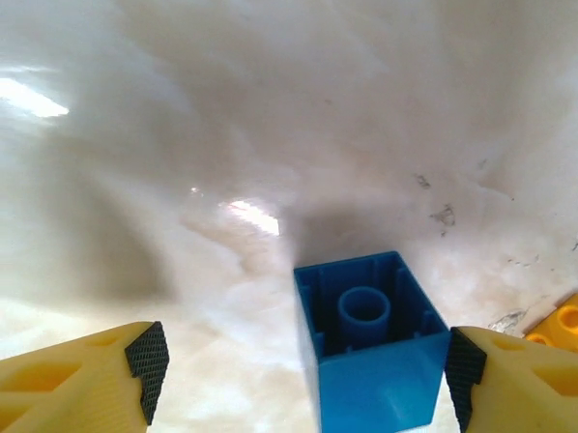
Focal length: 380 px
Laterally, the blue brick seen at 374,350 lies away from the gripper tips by 0.015 meters right.
